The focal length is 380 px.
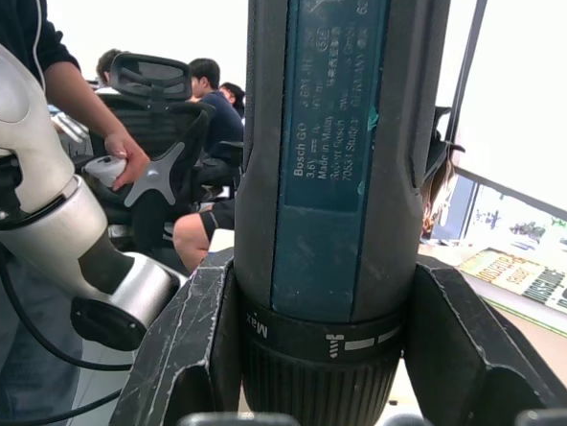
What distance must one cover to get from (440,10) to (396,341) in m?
0.06

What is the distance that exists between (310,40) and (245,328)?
0.182ft

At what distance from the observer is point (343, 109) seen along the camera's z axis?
6.1cm

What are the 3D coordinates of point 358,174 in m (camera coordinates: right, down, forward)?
(0.013, -0.006, 0.063)

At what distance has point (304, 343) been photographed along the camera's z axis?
7.2 cm

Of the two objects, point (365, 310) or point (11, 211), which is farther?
point (11, 211)

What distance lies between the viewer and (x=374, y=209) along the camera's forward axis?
0.07 meters

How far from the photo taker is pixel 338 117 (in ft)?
0.20

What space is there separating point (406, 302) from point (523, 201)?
1.23 metres

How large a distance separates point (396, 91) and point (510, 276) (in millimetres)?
644

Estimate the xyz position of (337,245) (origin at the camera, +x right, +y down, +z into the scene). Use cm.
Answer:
(1.0, 0.6, 6.6)

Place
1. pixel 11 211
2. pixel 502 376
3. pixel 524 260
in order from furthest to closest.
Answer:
1. pixel 524 260
2. pixel 11 211
3. pixel 502 376

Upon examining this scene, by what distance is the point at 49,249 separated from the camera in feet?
0.88

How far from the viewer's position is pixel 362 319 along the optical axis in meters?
0.07

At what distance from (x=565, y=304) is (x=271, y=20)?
2.074 ft

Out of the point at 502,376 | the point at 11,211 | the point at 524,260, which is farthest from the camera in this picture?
the point at 524,260

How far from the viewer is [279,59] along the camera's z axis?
0.06 metres

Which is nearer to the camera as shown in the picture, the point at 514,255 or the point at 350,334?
the point at 350,334

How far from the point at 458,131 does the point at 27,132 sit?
1325 mm

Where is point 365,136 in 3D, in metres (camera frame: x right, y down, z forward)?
(0.013, -0.012, 0.062)

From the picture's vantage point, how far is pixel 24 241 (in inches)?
10.25

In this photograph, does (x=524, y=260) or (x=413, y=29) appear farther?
(x=524, y=260)

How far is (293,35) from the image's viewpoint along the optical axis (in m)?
0.06
